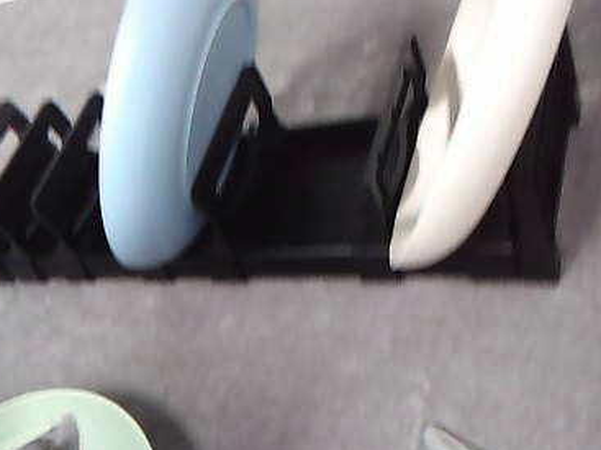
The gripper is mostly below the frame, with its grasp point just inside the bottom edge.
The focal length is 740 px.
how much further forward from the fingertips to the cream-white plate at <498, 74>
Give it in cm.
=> Looking down the gripper's axis, the fingertips are behind the cream-white plate at <498, 74> by 14 cm.
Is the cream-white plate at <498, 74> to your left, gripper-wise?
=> Nope
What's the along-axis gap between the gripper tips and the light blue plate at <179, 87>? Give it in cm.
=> The fingertips would draw level with the light blue plate at <179, 87> after a forward move of 23 cm.
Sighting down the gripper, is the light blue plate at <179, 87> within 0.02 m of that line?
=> Nope
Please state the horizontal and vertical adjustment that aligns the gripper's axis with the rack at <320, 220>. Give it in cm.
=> The sideways and vertical offset from the gripper's axis to the rack at <320, 220> is 4 cm to the right and 4 cm down.
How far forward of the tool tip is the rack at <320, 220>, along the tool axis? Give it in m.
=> Measured along the approach axis, the fingertips are short of the rack at <320, 220> by 0.32 m.
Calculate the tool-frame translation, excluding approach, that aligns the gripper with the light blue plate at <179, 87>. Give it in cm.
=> In the end effector's frame, pointing the fingers straight at the light blue plate at <179, 87> calls for a shift of 3 cm to the left and 4 cm up.
